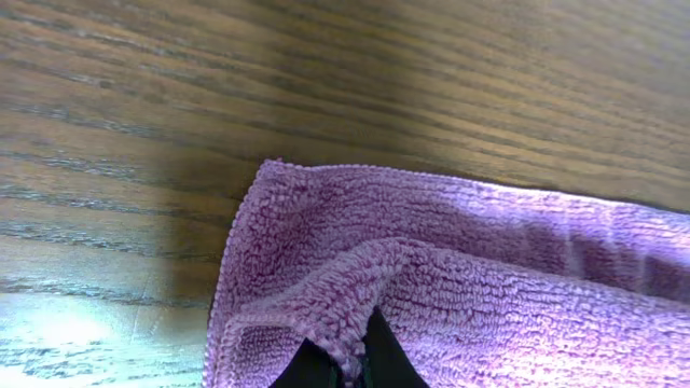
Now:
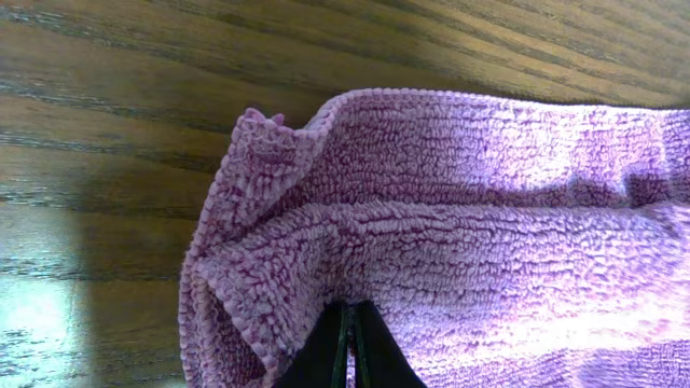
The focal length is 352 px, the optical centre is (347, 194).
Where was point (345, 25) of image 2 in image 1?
[338, 124]
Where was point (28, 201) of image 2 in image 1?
[115, 247]
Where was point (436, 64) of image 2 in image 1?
[407, 148]
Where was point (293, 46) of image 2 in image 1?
[300, 140]
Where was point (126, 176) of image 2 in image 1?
[180, 231]
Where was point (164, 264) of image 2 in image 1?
[200, 296]
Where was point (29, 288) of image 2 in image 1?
[108, 309]
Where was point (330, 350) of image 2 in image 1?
on the gripper
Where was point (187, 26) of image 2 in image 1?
[228, 129]
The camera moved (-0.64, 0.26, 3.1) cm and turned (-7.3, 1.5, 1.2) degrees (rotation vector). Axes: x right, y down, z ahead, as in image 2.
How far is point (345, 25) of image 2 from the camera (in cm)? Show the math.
In image 1: (338, 124)
Lens distortion: small
With the camera's turn undone = (338, 124) rotated by (7.3, -1.5, -1.2) degrees = (326, 76)
Parallax in y = 76 - 25 = 51 px
Pixels from centre = 76 - 194 = -118 px
Depth = (focal length * move down - pixels from centre * move ahead) / parallax = (352 * 0.26 - (-118) * 3.1) / 51 = (91.52 - (-365.8)) / 51 = 457.32 / 51 = 9.0 cm
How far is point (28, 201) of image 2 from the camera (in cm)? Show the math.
In image 1: (115, 247)
Lens distortion: small
With the camera's turn undone = (115, 247) rotated by (7.3, -1.5, -1.2) degrees = (105, 207)
Parallax in x = 105 - 28 = 77 px
Pixels from centre = 105 - 347 = -242 px
Depth = (focal length * move right - pixels from centre * move ahead) / parallax = (352 * (-0.64) - (-242) * 3.1) / 77 = (-225.28 - (-750.2)) / 77 = 524.92 / 77 = 6.8 cm
